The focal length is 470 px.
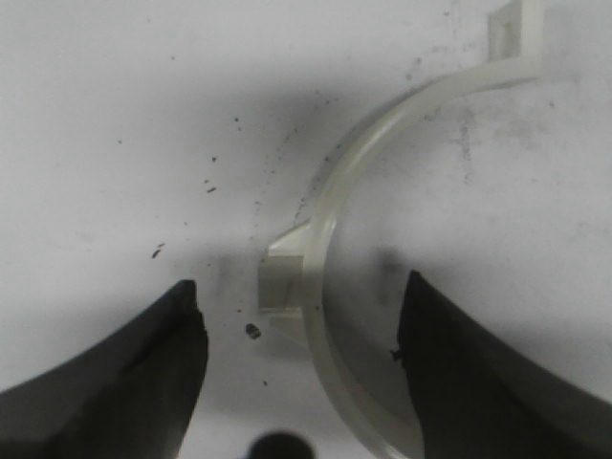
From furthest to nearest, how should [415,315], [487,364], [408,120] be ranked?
[408,120] > [415,315] > [487,364]

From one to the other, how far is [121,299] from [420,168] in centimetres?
9.9

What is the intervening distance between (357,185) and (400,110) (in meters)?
0.025

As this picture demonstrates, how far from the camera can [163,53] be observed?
138mm

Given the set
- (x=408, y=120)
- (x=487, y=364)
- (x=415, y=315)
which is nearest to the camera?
(x=487, y=364)

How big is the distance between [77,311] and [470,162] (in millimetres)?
128

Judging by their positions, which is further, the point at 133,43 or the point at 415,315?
the point at 133,43

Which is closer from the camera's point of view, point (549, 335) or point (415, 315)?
point (415, 315)

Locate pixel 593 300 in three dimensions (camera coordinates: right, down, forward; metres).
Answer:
(0.087, 0.028, 0.144)

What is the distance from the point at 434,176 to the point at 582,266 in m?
0.053

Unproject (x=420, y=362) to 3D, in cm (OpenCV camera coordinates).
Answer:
(2.7, 3.7, 11.2)

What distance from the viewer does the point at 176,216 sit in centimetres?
14.3

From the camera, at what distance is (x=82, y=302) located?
145mm

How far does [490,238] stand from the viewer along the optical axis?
0.467 feet

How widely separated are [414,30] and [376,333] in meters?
0.091

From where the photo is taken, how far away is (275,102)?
13.9cm

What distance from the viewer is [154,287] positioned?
0.145 metres

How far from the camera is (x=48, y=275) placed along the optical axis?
14.4 centimetres

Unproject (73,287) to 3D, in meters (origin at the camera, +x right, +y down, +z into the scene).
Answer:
(-0.072, 0.024, 0.145)

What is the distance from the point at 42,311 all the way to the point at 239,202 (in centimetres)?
7.0

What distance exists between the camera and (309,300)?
129mm

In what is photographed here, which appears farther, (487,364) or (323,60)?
(323,60)

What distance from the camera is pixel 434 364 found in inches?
4.07
